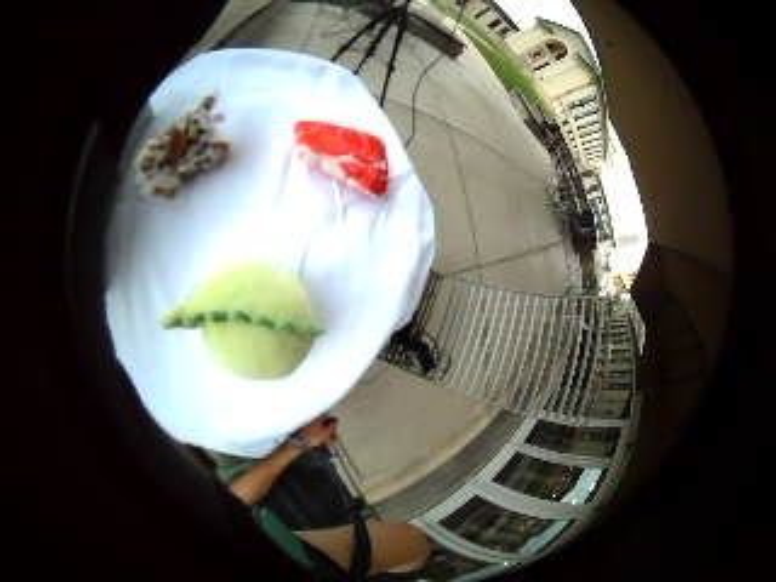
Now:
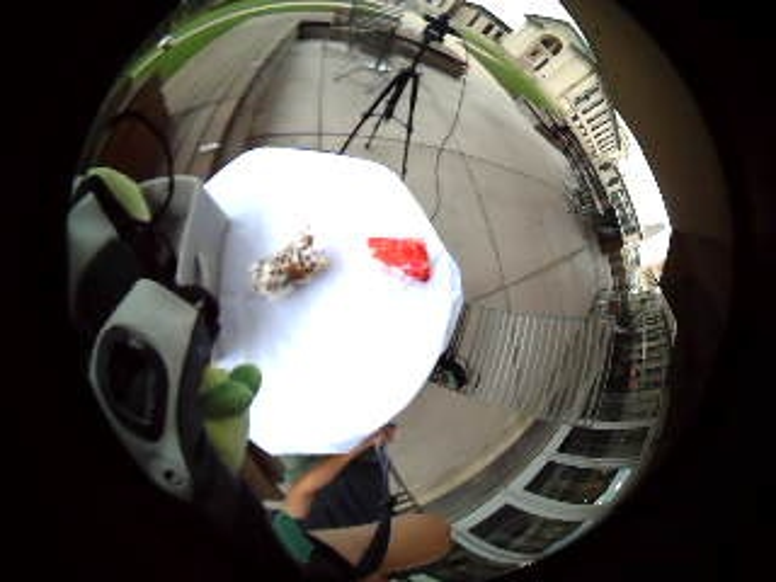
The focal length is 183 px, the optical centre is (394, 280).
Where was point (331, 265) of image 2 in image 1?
[241, 154]
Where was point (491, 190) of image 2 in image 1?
[472, 166]
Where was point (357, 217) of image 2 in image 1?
[297, 105]
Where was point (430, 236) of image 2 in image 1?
[394, 143]
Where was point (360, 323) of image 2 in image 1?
[263, 240]
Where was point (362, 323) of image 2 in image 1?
[267, 240]
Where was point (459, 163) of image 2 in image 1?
[443, 134]
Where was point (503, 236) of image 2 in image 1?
[480, 214]
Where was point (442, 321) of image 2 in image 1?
[404, 259]
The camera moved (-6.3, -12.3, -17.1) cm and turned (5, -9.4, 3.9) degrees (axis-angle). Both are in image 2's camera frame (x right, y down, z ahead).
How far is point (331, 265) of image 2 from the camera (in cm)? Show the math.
Same point in image 1: (241, 154)
Lens distortion: too large to triangulate
Depth by eye: about 40.7 cm
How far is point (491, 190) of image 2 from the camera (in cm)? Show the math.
Same point in image 1: (472, 166)
Lens distortion: too large to triangulate
Depth by eye: about 179.4 cm
